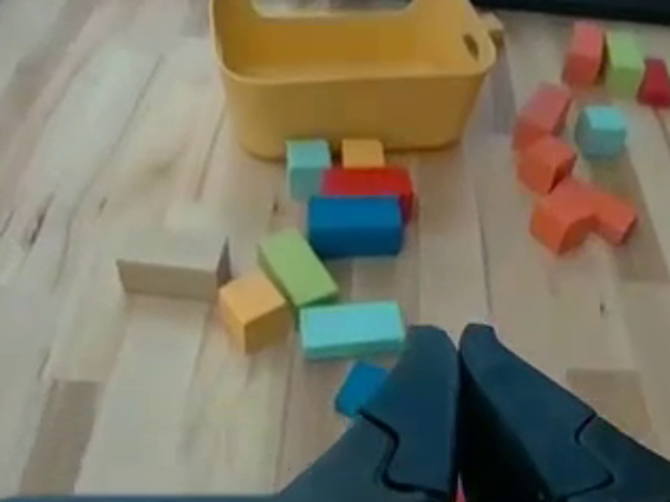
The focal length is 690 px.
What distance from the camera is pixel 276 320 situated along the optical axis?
40.2 cm

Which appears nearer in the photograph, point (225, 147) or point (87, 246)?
point (87, 246)

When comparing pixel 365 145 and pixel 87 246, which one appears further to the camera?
pixel 365 145

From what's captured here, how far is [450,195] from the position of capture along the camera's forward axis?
1.653ft

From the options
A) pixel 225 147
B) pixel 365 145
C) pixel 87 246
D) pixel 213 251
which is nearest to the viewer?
pixel 213 251

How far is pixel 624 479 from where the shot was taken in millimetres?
59

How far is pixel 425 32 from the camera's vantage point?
579mm

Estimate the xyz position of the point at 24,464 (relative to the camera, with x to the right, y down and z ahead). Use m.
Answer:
(-0.156, 0.108, 0.358)

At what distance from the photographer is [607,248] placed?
1.556 ft

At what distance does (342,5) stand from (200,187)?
0.294 meters

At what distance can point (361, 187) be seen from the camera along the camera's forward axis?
46.6cm

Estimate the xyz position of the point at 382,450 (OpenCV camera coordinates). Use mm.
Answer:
(5, 19, 66)

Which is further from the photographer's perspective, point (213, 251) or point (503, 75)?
point (503, 75)

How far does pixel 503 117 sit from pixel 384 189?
0.548 feet

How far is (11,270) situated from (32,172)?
3.60 inches

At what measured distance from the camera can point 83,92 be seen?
1.864ft

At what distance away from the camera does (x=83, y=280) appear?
1.440ft

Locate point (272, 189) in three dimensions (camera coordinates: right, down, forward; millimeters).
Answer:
(-44, -45, 502)

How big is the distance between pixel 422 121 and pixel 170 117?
0.655 ft

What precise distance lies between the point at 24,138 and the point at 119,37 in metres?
0.150

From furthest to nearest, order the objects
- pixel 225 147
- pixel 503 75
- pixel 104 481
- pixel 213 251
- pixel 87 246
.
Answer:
pixel 503 75, pixel 225 147, pixel 87 246, pixel 213 251, pixel 104 481

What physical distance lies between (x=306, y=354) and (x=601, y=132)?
0.983 feet

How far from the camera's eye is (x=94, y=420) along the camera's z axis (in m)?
0.376
